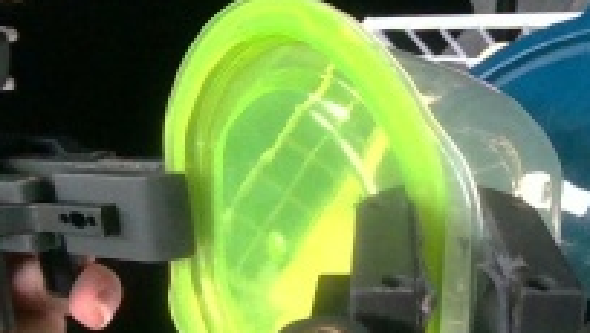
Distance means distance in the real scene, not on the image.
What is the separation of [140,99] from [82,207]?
41.51 inches

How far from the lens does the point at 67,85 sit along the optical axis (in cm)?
113.0

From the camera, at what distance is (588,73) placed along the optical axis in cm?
19.8

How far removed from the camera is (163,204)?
0.175 m

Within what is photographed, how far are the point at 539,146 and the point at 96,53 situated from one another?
108.1cm

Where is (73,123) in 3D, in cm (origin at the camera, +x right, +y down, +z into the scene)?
(-37.4, -7.2, 114.6)

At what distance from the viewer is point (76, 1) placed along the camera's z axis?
1.114 m

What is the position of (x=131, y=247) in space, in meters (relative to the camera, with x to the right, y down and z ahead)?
(-0.044, 0.022, 0.177)

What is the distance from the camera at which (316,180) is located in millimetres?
146

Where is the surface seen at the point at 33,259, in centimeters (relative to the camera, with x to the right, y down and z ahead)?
(-9.0, 3.3, 23.0)

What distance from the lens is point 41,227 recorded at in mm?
185

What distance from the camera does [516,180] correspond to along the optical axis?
0.149 metres

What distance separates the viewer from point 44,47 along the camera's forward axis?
110.2 cm

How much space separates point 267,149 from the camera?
0.509 ft
